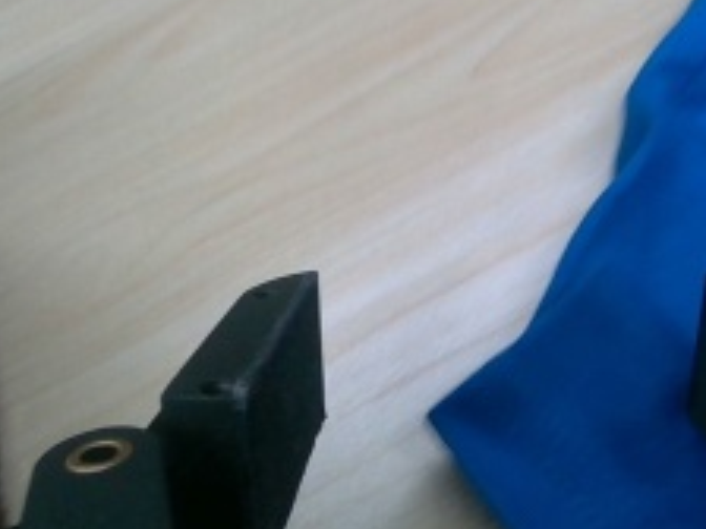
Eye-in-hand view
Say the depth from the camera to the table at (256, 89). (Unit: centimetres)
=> 19.1
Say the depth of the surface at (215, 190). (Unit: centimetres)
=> 17.7
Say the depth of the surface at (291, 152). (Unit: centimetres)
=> 17.5
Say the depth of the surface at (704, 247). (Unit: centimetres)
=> 12.2
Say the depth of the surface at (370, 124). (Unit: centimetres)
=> 17.1
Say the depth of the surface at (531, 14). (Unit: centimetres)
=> 17.2
